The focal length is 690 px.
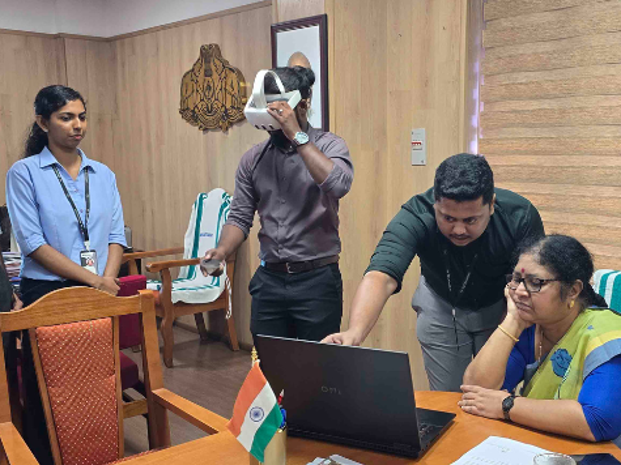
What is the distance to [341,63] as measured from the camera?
11.4ft

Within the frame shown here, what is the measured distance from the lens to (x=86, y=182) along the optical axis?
111 inches

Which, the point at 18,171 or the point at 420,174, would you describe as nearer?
the point at 18,171

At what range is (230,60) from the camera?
4.82 meters

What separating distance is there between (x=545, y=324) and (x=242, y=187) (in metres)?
1.42

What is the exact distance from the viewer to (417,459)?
1.40 m

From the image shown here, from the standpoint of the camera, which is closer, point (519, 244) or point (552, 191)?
point (519, 244)

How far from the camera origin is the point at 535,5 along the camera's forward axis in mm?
3063

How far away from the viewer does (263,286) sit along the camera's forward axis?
8.70 feet

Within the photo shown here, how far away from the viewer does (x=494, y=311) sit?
2201 millimetres

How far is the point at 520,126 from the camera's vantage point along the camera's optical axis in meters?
3.19

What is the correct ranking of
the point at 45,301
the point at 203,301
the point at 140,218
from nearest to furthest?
1. the point at 45,301
2. the point at 203,301
3. the point at 140,218

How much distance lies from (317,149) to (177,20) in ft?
10.7

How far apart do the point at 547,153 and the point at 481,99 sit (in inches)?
17.8

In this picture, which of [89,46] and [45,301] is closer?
[45,301]

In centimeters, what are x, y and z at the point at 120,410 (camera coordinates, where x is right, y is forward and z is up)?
(-55, 202, -52)

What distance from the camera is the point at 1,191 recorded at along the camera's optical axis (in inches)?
221

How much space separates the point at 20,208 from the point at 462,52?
204 cm

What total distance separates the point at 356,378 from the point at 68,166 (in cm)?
185

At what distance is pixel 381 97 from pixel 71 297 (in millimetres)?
2153

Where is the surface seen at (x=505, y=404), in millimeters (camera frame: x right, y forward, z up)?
(458, 1589, -404)

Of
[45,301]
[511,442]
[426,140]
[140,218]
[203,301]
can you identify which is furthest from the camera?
[140,218]

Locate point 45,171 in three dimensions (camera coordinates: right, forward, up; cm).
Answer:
(-102, 272, 23)
